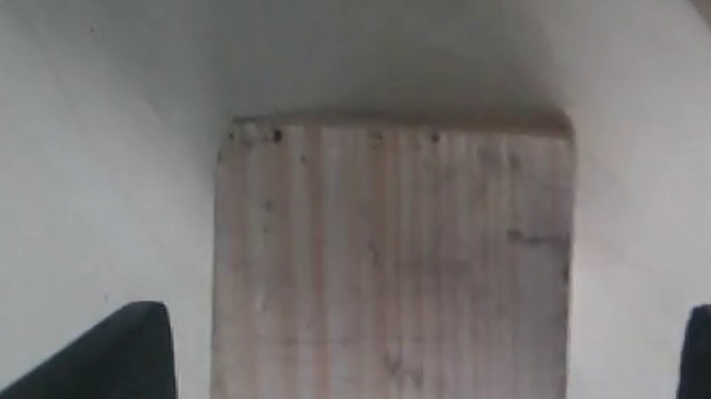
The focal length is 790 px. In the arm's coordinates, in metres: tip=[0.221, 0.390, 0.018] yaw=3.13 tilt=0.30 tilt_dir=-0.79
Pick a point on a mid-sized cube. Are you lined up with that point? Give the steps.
Mid-sized cube: pixel (393, 309)
Going straight down, the gripper lands at: (422, 350)
Gap right in the picture ≈ -0.001 m
Gap up in the picture ≈ 0.011 m
Picture right, in the arm's axes = (cos(yaw), sin(yaw)) = (cos(3.13), sin(3.13)) = (-1.000, 0.012)
Picture up, in the arm's axes = (-sin(yaw), cos(yaw)) = (-0.012, -1.000)
Move = gap right × picture right + gap up × picture up = -0.001 × (-1.000, 0.012) + 0.011 × (-0.012, -1.000) = (0.001, -0.011) m
Target = tip + move = (0.221, 0.390) + (0.001, -0.011) = (0.222, 0.379) m
Distance to move = √(0.001² + (-0.011)²) = 0.011 m
Lined up (within 0.02 m)? 0.011 < 0.02, so yes
